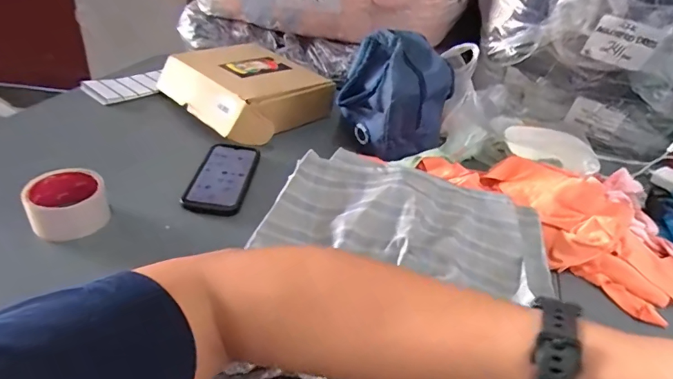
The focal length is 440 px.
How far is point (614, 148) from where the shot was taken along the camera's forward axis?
94.4cm

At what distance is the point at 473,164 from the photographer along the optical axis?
0.816 m

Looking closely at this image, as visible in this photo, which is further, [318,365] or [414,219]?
[414,219]

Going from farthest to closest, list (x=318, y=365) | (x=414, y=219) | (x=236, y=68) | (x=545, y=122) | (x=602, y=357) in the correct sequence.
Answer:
(x=545, y=122)
(x=236, y=68)
(x=414, y=219)
(x=318, y=365)
(x=602, y=357)

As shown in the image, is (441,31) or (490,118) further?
(441,31)

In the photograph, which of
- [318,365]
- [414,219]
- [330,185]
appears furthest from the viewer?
[330,185]

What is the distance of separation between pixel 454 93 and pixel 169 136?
1.691ft

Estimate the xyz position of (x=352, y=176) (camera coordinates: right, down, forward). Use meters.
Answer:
(0.023, -0.018, 0.632)

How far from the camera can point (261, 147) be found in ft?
2.416

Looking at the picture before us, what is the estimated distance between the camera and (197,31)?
1074 millimetres

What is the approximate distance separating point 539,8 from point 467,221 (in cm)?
47.4

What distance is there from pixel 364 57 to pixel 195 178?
1.195ft

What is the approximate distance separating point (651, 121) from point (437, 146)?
0.456 meters

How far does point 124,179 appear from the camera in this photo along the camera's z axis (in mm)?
689

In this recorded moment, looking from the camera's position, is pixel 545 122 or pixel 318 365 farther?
pixel 545 122

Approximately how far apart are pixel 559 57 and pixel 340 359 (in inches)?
31.40

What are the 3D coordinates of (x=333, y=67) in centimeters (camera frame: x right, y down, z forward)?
(-0.7, -27.9, 100.2)

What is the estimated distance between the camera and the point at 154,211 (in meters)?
0.652

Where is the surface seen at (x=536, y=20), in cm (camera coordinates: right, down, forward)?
(37.1, -31.5, 81.6)

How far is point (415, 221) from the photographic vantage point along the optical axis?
541 millimetres

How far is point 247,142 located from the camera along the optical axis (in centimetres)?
73.7

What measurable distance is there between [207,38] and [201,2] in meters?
0.092

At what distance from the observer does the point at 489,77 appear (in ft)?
3.218
